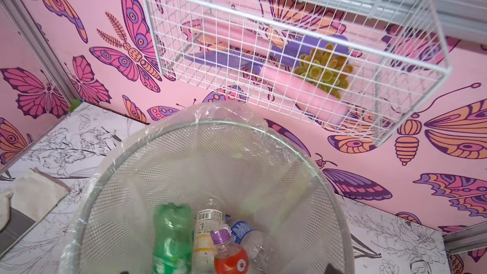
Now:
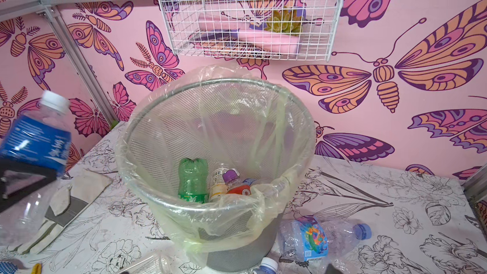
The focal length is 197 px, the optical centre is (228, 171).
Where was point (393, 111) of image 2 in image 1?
[404, 164]
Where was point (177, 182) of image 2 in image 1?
[155, 236]
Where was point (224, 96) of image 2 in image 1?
[226, 140]
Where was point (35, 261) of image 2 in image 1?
out of view
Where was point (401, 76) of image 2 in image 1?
[427, 135]
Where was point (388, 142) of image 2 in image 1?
[388, 189]
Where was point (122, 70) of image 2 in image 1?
[86, 43]
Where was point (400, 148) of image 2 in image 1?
[397, 196]
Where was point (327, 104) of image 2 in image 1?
[337, 141]
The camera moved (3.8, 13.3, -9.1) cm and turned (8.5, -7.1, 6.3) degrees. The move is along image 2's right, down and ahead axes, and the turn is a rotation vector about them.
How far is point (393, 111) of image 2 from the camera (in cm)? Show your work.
Match in image 1: (404, 164)
Lens distortion: small
Without the rotation = (404, 164) rotated by (-8.5, 7.1, -6.3) degrees = (453, 171)
Disparity in x = 453 - 393 = 60 px
Pixels from centre = 453 - 228 = 225 px
Depth = (focal length * move right - pixels from centre * move ahead) / disparity = (197 * 3.8 - 225 * (-9.1)) / 60 = (748.6 - (-2047.5)) / 60 = 2796.1 / 60 = 46.6 cm
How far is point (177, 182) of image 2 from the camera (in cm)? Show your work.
Match in image 1: (155, 236)
Lens distortion: small
Without the rotation = (155, 236) rotated by (-8.5, 7.1, -6.3) degrees = (187, 274)
Disparity in y = 274 - 182 = 92 px
Pixels from centre = 274 - 171 = 103 px
Depth = (focal length * move down - pixels from centre * move ahead) / disparity = (197 * 13.3 - 103 * (-9.1)) / 92 = (2620.1 - (-937.3)) / 92 = 3557.4 / 92 = 38.7 cm
